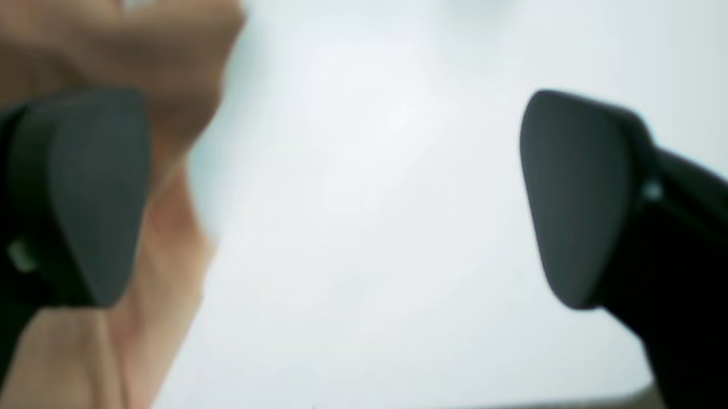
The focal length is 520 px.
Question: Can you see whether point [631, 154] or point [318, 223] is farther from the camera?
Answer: point [318, 223]

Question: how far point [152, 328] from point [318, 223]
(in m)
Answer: 0.081 m

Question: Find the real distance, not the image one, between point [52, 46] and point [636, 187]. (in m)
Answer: 0.168 m

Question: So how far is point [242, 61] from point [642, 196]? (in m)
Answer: 0.154 m

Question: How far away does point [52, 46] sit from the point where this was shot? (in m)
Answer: 0.156 m

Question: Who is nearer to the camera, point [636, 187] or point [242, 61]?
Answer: point [636, 187]

